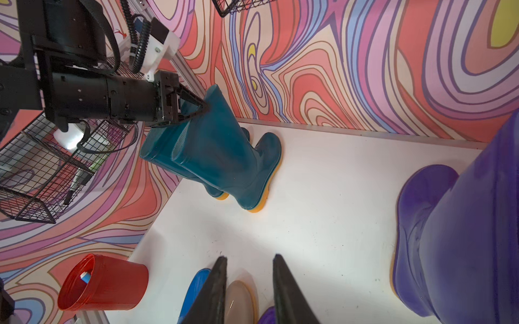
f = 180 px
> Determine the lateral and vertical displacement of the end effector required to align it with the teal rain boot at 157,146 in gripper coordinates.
Go 184 millimeters left and 46 millimeters down.
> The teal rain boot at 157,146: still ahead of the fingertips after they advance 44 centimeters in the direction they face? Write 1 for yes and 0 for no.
0
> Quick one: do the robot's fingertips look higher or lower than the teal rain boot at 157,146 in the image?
The robot's fingertips are lower in the image.
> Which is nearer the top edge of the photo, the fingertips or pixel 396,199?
Pixel 396,199 is nearer the top of the photo than the fingertips.
